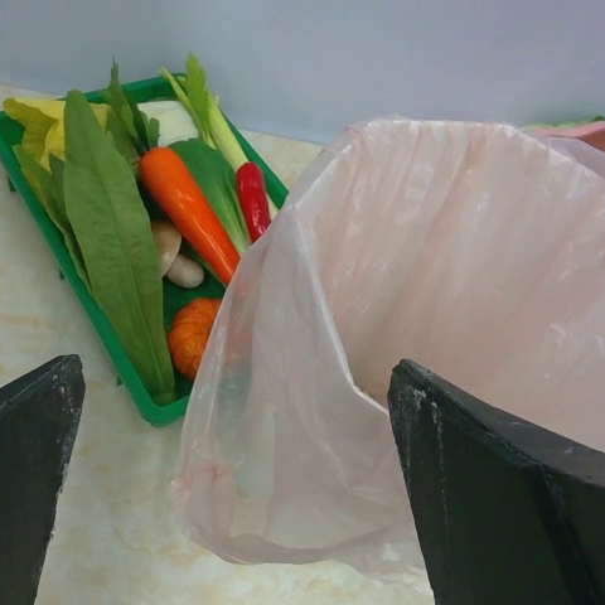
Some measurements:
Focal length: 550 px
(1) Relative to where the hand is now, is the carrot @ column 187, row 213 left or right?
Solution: The carrot @ column 187, row 213? left.
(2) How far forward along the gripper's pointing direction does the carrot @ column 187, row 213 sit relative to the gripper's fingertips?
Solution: 29.4 cm or so.
